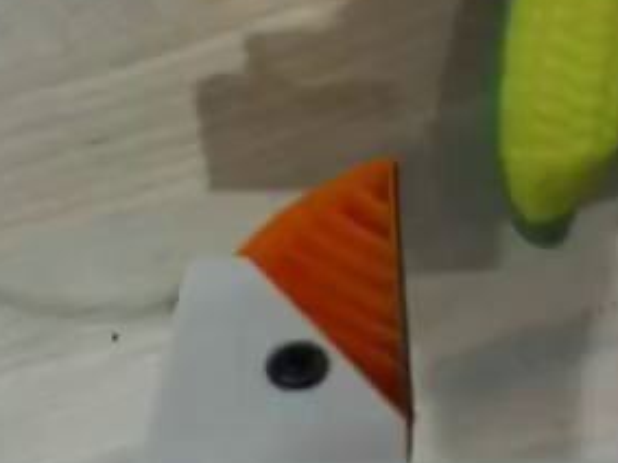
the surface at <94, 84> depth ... 16.9cm
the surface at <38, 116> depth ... 17.3cm
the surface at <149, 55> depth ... 16.6cm
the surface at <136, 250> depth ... 19.0cm
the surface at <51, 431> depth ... 21.9cm
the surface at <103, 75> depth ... 16.8cm
